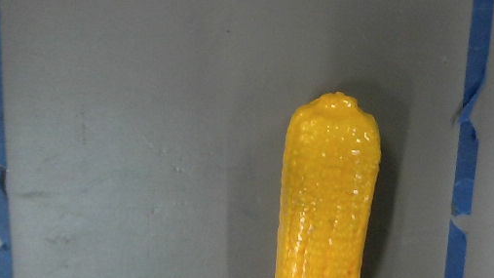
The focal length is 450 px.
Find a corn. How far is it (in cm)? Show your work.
Position in the image: (331, 160)
Edges: (279, 229), (364, 239)
Size in the image = √((364 - 279)² + (239 - 229)²) = 86 px
Actual size ≈ 3.7 cm
Distance = focal length × actual size / size in the image = 450 × 3.7 / 86 = 19.4 cm
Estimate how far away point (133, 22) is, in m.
0.215
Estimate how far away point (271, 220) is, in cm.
23.1
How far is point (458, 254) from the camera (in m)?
0.231
